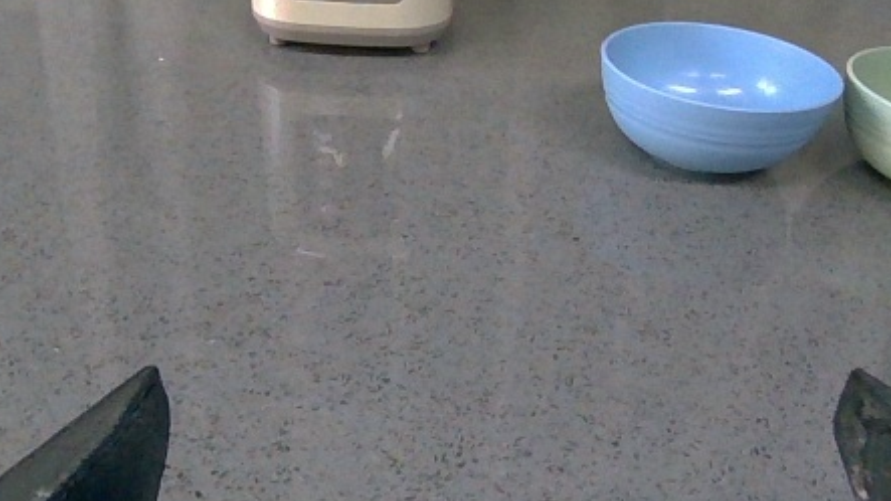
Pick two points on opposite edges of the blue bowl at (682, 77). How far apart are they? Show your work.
Actual span ≈ 12.4 cm
Edges: (606, 97), (837, 97)
Span in the image = 837 − 606 = 231 px
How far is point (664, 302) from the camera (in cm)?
35.5
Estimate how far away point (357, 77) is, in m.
0.566
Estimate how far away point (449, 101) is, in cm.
53.3
